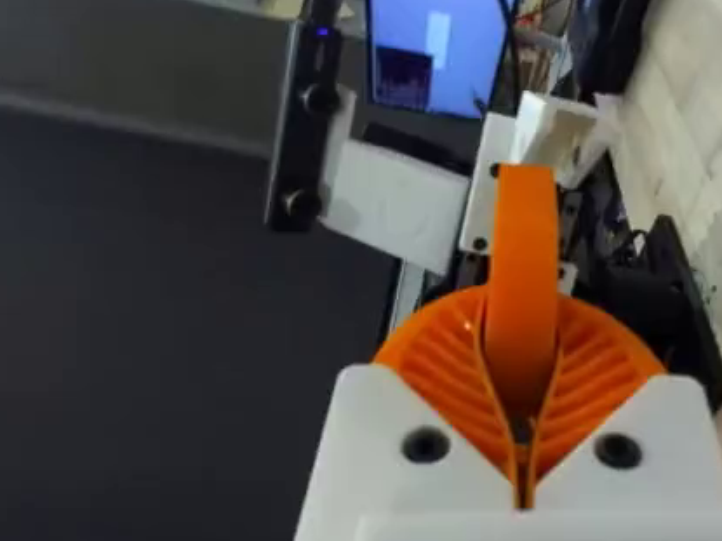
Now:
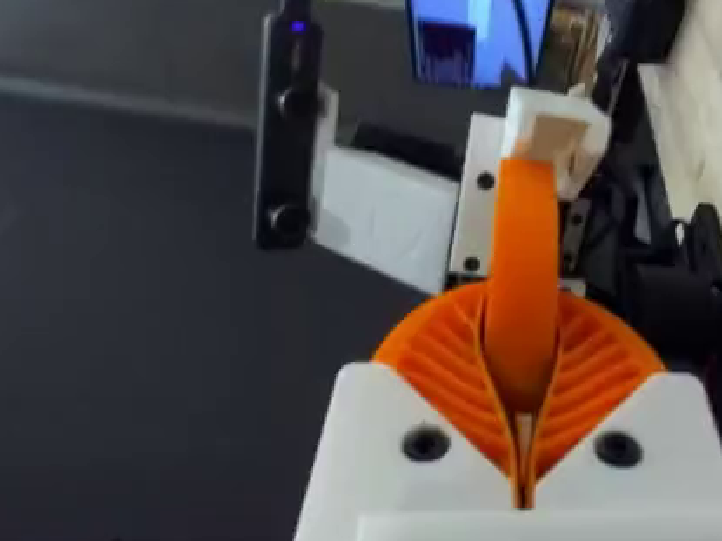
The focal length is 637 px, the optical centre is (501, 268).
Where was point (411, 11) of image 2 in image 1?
[371, 35]
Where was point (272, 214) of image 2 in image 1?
[287, 199]
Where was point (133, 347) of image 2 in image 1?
[54, 364]
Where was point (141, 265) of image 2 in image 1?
[67, 279]
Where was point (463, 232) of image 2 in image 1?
[474, 216]
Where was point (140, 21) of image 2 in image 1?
[78, 29]
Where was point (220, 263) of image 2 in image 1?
[153, 280]
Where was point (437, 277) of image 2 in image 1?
[443, 258]
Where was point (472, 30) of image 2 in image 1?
[429, 58]
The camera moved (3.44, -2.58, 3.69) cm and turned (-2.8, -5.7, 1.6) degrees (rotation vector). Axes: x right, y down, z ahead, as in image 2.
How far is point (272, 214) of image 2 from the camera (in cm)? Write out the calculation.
Match in image 1: (287, 199)
Lens distortion: small
With the camera's turn undone = (287, 199) rotated by (2.8, 5.7, -1.6) degrees = (352, 175)
Disparity in x = 352 - 272 = 80 px
Pixels from centre = 352 - 501 = -149 px
Depth = (focal length × move right - pixels from centre × move ahead) / disparity = (637 × 3.44 - (-149) × 3.69) / 80 = (2191.28 - (-549.81)) / 80 = 2741.09 / 80 = 34.3 cm
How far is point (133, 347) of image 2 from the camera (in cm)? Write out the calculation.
Match in image 1: (54, 364)
Lens distortion: small
With the camera's turn undone = (54, 364) rotated by (2.8, 5.7, -1.6) degrees = (147, 338)
Disparity in x = 147 - 133 = 14 px
Pixels from centre = 147 - 501 = -354 px
Depth = (focal length × move right - pixels from centre × move ahead) / disparity = (637 × 3.44 - (-354) × 3.69) / 14 = (2191.28 - (-1306.26)) / 14 = 3497.54 / 14 = 249.8 cm
